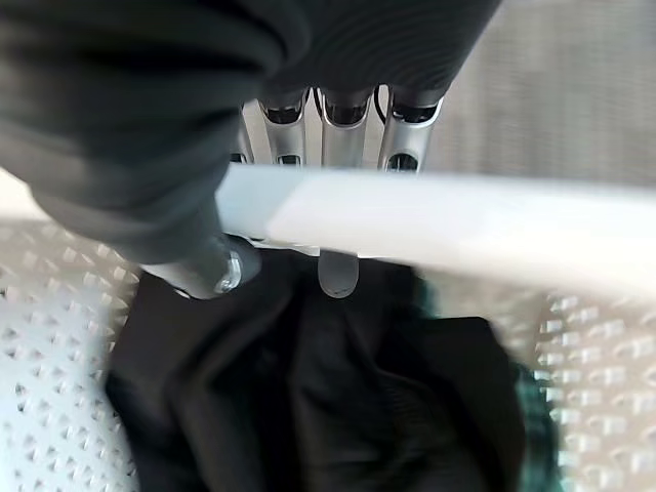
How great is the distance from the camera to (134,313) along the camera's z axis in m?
0.175

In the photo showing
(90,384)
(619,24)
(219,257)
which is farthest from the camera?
(619,24)

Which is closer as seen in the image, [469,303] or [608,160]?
[469,303]

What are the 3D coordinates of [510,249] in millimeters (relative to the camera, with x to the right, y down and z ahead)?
(55, -3, 91)

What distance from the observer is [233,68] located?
0.176ft

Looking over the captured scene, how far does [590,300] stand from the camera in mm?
158

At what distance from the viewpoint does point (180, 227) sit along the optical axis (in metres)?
0.073

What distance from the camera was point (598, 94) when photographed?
0.522 metres

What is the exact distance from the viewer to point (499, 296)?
177 millimetres

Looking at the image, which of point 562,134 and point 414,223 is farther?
point 562,134

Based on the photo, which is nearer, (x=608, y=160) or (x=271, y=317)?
(x=271, y=317)

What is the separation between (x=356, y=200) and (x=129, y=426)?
172 millimetres

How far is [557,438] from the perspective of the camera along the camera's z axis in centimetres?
18.3

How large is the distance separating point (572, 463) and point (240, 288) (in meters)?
0.201

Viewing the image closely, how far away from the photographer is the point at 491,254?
0.304 ft

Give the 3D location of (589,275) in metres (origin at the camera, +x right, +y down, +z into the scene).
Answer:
(0.076, 0.004, 0.089)

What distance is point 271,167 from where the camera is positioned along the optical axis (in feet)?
0.323

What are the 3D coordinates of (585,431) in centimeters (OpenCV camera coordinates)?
(14.5, 9.1, 17.2)

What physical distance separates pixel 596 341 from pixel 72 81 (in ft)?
0.759

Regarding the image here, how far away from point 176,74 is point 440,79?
7.5 centimetres

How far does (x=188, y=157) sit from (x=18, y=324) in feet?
0.579

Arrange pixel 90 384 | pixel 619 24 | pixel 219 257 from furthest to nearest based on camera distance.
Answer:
1. pixel 619 24
2. pixel 90 384
3. pixel 219 257

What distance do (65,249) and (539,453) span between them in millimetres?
306
